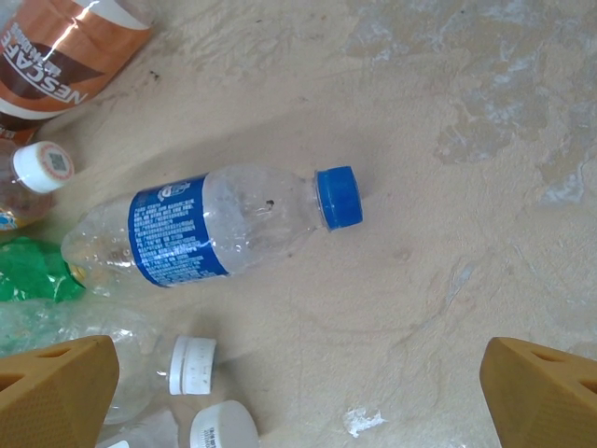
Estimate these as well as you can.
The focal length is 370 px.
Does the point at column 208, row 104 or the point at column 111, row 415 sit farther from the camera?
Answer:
That's the point at column 208, row 104.
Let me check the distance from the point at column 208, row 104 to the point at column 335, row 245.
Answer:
It comes to 12.5 cm.
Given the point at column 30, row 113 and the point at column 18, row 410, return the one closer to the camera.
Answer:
The point at column 18, row 410 is in front.
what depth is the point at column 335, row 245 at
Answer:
Looks like 21.2 cm.
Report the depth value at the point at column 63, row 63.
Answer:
21.7 cm, roughly.
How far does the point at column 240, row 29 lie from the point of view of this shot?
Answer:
Around 24.0 cm.
